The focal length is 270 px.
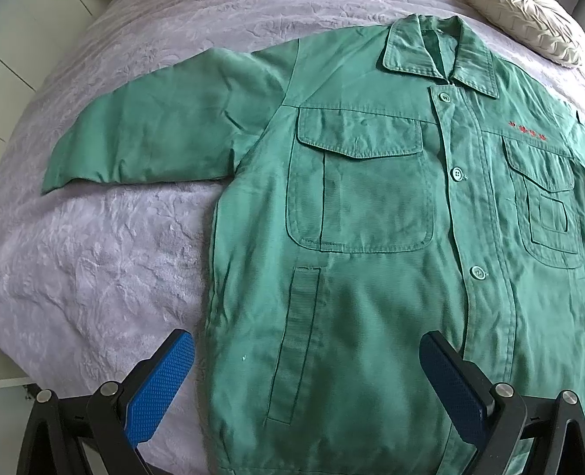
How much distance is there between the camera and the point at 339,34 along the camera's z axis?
0.322 metres

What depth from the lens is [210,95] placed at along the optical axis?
11.95 inches

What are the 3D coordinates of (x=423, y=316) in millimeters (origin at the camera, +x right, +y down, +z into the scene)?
(106, 63, 191)

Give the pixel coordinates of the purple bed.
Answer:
(105, 262)

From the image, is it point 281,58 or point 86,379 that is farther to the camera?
point 281,58

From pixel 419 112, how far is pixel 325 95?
4.58 inches

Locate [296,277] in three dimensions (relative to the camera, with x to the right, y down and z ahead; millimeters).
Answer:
(4, 35, 232)

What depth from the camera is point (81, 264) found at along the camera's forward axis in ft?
0.893

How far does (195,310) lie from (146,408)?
0.614ft

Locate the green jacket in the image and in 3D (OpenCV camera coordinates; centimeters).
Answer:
(389, 262), at (8.3, 2.1, 21.9)

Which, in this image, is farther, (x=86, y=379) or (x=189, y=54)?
(x=189, y=54)

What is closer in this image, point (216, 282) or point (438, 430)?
point (438, 430)

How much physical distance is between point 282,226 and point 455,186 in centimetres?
18.4

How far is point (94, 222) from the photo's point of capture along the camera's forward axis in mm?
290

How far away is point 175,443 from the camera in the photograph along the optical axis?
197 millimetres

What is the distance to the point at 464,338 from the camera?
0.176m

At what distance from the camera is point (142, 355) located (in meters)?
0.237

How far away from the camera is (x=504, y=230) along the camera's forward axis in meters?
0.215

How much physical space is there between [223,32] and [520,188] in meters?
0.523
